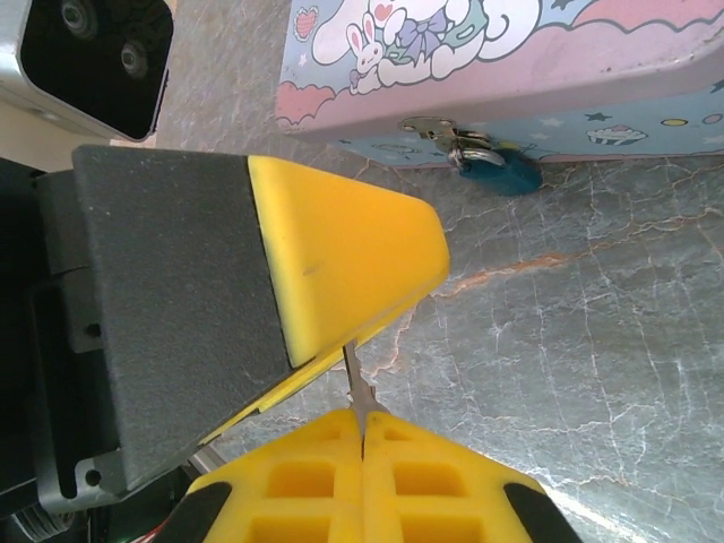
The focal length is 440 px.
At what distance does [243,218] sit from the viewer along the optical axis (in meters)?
0.071

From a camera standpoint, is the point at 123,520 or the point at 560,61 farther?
the point at 123,520

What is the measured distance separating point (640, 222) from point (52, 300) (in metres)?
0.176

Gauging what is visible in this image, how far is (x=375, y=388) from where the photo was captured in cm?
24.5

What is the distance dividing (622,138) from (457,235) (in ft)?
0.289

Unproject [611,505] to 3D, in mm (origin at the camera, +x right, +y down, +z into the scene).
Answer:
(87, 84, 155)

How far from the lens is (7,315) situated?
0.077 meters

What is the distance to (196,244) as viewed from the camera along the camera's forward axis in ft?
0.229

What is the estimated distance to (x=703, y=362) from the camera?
140mm

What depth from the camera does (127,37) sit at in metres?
0.119

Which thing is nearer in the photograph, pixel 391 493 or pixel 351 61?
pixel 391 493

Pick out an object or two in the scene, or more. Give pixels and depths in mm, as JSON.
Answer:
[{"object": "tin", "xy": [532, 68], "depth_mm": 112}, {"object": "light padlock", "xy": [508, 174], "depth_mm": 172}, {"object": "key", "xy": [353, 371], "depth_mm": 100}]

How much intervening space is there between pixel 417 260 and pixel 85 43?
9.9 cm

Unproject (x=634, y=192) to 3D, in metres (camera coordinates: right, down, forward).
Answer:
(0.098, -0.027, 0.160)

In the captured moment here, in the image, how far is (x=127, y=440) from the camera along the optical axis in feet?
0.212

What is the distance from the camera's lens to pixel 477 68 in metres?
0.125

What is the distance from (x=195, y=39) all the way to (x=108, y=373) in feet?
1.841

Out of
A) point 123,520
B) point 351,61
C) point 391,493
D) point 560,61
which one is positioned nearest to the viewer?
point 391,493
